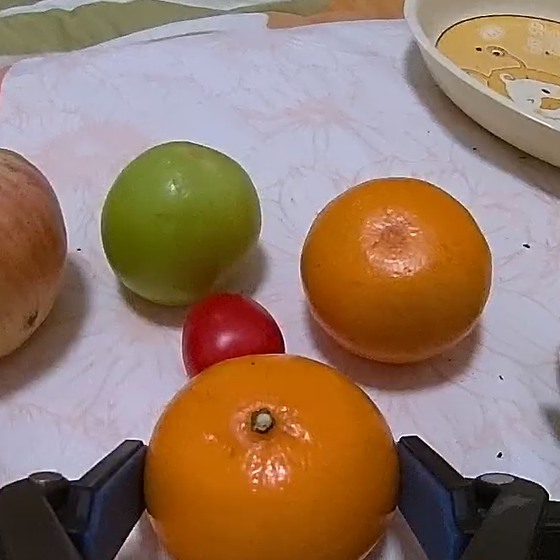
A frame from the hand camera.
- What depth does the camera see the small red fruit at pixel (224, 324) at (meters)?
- Roughly 0.181 meters.
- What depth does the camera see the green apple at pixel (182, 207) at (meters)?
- Roughly 0.188 meters.
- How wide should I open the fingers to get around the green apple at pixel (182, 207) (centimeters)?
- Roughly 5.2 centimeters.
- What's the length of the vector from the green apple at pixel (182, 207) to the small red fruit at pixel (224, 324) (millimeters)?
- Roughly 38 millimeters.
